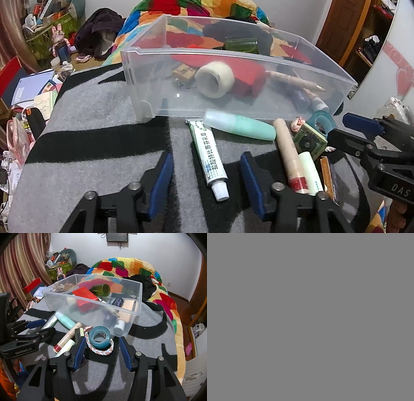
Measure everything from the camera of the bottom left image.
Give me the range from the camera to the surface at 161,331. Answer in centimeters.
=> The camera is 16.1cm from the surface at 161,331.
Depth order question: does the patchwork quilt at pixel 129,267 come after the surface at 95,367 going away from the camera? Write 1 for yes and 0 for no.
=> 1
Find the depth of the surface at 113,271. Answer in centimeters.
=> About 66.8cm from the camera.
